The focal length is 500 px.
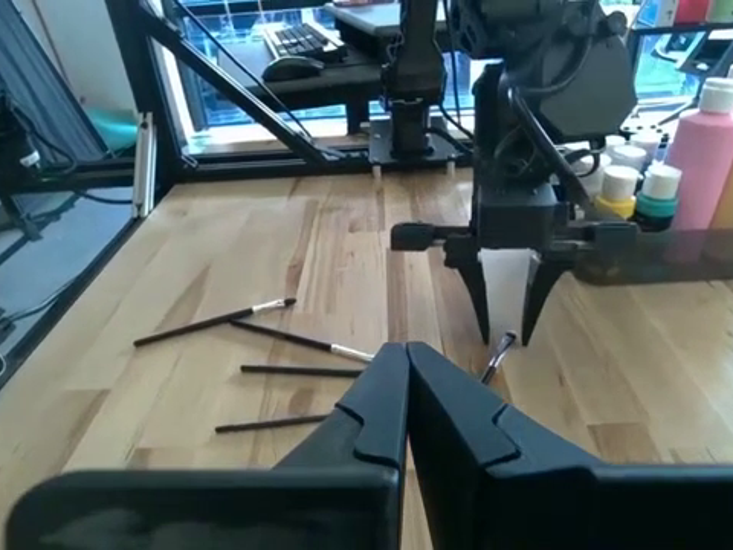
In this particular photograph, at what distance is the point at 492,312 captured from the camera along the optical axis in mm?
442

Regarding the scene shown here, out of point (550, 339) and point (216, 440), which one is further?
point (550, 339)

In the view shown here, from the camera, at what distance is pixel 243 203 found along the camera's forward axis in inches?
26.24

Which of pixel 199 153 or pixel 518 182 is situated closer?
pixel 518 182

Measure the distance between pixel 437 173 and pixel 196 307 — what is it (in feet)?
1.30

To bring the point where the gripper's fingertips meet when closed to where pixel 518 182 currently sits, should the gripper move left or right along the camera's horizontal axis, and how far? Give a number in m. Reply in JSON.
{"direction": "right", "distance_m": 0.098}

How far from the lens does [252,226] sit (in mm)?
609

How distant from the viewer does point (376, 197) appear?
0.66m

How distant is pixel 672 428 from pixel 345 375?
0.23 m

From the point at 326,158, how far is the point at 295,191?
8.1 cm

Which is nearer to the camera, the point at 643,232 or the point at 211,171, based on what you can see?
the point at 643,232

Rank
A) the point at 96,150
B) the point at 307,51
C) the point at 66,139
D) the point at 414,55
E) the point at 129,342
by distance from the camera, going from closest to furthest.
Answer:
the point at 129,342 < the point at 414,55 < the point at 307,51 < the point at 66,139 < the point at 96,150

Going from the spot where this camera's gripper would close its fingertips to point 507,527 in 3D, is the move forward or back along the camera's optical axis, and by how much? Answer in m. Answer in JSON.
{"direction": "back", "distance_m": 0.056}

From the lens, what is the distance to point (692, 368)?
370 mm

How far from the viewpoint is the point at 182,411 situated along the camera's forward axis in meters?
0.37

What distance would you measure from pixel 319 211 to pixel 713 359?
437 mm

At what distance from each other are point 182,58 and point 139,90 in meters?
0.08

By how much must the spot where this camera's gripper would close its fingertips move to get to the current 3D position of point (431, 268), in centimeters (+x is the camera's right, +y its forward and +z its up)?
(5.6, 39.7, 2.6)

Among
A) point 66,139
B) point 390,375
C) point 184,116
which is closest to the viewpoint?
point 390,375

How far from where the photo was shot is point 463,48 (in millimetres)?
352

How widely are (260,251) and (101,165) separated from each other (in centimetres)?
39.1

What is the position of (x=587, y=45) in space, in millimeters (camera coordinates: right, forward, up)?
(147, 328, 153)

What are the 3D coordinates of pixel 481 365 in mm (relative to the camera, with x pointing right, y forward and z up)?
(90, 387, -71)

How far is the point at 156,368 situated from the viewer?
0.41 metres

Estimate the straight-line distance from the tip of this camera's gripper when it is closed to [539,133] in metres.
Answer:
0.26

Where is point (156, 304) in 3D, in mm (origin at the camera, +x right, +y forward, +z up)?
(-205, 481, -29)

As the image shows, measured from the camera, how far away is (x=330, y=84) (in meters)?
0.98
